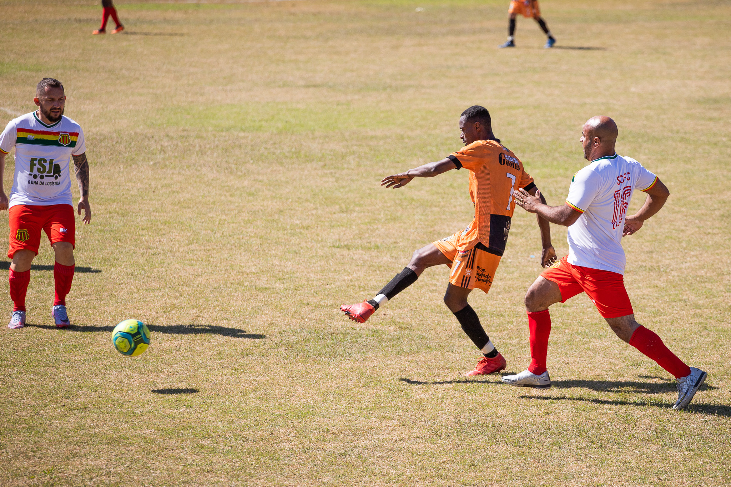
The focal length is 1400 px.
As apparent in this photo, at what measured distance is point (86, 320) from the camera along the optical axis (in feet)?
49.8

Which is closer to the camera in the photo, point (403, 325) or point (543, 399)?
point (543, 399)

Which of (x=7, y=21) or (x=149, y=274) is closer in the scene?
(x=149, y=274)

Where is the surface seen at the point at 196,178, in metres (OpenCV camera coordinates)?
(-3.26, -1.25, 26.91)

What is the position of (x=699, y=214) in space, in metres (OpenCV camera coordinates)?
(5.67, -0.50, 23.69)

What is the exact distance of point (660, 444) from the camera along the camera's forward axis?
34.8ft

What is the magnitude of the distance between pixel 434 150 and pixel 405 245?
1060 cm

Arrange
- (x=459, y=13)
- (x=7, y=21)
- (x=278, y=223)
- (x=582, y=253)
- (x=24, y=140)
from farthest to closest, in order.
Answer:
(x=459, y=13)
(x=7, y=21)
(x=278, y=223)
(x=24, y=140)
(x=582, y=253)

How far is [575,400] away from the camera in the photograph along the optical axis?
1216 centimetres

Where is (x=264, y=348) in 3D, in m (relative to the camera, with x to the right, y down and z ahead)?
(-1.02, 1.06, 14.07)

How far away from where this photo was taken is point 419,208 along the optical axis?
80.1 feet

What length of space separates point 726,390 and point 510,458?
3019mm

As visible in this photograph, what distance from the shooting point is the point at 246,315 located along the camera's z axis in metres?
15.8

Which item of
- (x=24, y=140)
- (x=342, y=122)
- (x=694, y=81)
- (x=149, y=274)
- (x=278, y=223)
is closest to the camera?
(x=24, y=140)

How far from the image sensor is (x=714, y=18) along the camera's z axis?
62.0 metres

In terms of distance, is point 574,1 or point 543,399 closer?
point 543,399

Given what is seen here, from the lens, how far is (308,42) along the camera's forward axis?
5378 cm

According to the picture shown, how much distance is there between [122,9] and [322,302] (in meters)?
49.5

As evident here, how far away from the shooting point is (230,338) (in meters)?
14.5

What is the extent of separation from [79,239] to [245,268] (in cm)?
314

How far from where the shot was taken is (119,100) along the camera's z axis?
38312mm

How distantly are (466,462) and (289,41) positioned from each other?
44.9m

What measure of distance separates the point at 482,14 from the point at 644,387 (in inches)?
2204
